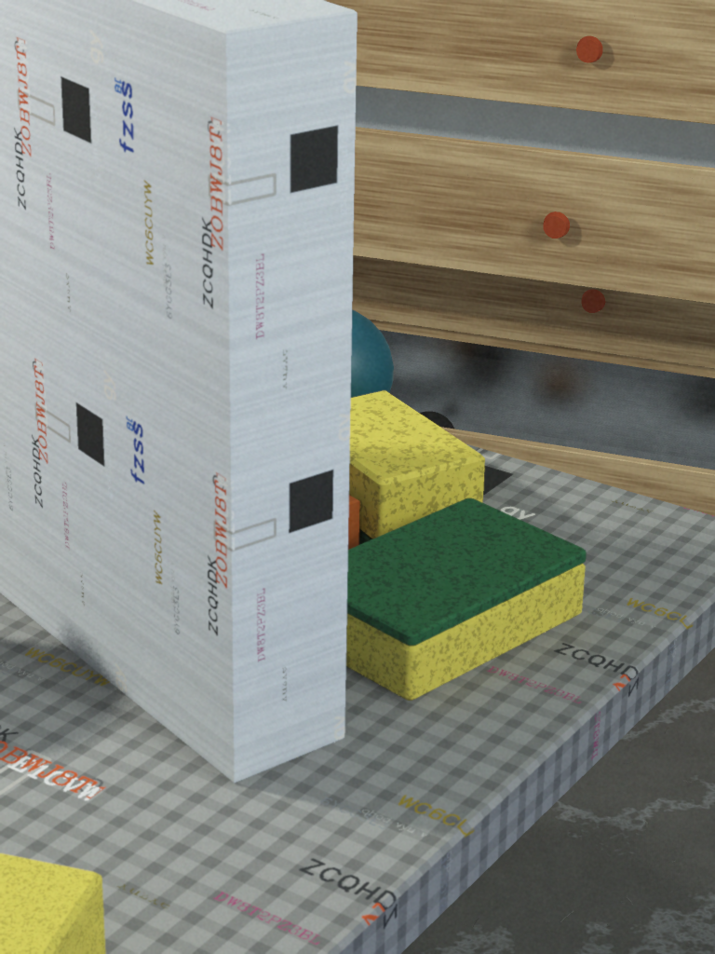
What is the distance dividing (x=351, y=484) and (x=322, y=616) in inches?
7.10

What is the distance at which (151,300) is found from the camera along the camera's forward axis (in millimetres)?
721

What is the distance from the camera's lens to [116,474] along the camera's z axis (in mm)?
775

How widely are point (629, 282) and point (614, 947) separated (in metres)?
0.730

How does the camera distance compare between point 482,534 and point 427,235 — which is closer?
point 482,534

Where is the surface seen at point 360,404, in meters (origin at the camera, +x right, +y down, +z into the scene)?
(0.002, -0.035, 0.985)

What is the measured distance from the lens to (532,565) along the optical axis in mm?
857

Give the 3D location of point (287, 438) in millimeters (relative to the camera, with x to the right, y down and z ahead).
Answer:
(-25, -14, 718)

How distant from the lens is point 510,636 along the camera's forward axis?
849 mm

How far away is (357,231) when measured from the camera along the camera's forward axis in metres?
2.183

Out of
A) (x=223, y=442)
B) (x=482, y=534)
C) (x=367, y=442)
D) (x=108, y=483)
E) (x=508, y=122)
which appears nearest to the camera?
(x=223, y=442)

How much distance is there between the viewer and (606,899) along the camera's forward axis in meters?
1.734

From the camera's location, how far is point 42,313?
79.0cm

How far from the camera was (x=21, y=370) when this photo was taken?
0.818 meters

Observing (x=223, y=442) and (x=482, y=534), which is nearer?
(x=223, y=442)

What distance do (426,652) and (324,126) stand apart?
0.764 ft

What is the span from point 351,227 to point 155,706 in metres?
0.216
